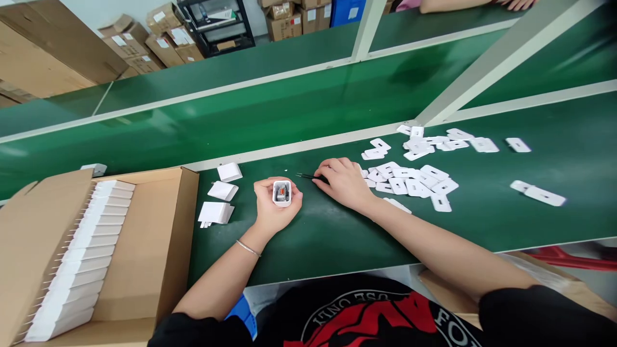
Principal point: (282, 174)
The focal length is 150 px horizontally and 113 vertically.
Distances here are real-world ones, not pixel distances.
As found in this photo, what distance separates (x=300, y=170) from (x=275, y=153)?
96 mm

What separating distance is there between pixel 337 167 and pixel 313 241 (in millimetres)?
202

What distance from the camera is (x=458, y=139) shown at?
0.361 m

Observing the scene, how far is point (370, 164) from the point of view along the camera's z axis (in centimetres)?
36.3

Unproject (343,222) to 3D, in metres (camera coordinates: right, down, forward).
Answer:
(0.126, 0.130, 0.314)

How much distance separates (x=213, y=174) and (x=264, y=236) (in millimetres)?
250

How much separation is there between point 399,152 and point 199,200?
1.705 feet

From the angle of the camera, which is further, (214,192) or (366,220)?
(214,192)

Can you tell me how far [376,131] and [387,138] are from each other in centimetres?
3.8

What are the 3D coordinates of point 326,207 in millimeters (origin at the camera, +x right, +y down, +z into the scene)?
(98, 96, 333)

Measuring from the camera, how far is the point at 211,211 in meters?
0.315

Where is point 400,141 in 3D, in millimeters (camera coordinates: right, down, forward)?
(294, -108, 381)

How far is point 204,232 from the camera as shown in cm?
34.6

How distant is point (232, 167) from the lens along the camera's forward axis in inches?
15.43

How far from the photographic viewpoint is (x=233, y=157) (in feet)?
1.418

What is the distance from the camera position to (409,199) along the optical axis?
0.319m

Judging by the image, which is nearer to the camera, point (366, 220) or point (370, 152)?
point (366, 220)

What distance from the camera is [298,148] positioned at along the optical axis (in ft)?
1.352

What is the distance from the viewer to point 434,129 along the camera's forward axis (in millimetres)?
381

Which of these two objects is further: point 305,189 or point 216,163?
point 216,163

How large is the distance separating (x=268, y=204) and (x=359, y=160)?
0.269m
